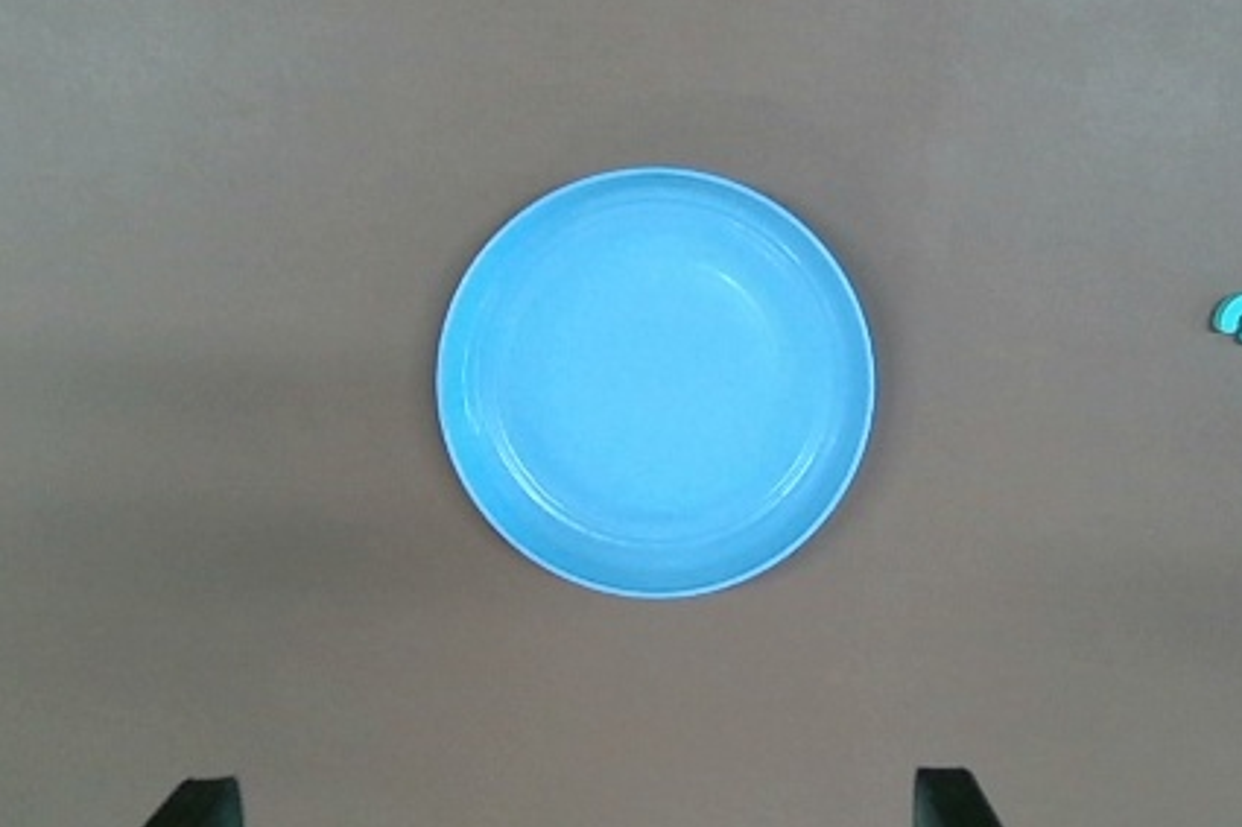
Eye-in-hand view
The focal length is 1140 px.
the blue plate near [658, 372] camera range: 53.4 cm
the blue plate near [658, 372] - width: 19.7 cm
